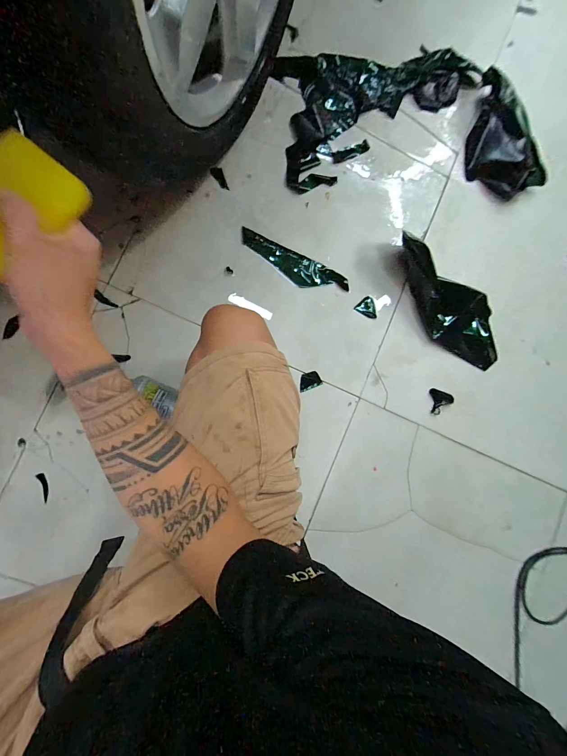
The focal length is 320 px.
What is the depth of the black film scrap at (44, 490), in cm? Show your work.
Endpoints: (37, 473), (47, 502)
True size: about 6.1 cm
Size in pixels = sqrt((47 - 37)^2 + (502 - 473)^2) = 31 px
Distance = focal length * true size / size in pixels = 320 * 6.1 / 31 = 63.0 cm
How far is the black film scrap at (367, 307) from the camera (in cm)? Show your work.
Endpoints: (353, 308), (376, 308)
True size: about 5.3 cm
Size in pixels = 376 - 353 = 23 px
Distance = focal length * true size / size in pixels = 320 * 5.3 / 23 = 73.7 cm
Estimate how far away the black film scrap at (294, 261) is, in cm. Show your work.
Endpoints: (241, 240), (348, 291)
True size: about 27.0 cm
Size in pixels = sqrt((348 - 241)^2 + (291 - 240)^2) = 119 px
Distance = focal length * true size / size in pixels = 320 * 27.0 / 119 = 72.6 cm
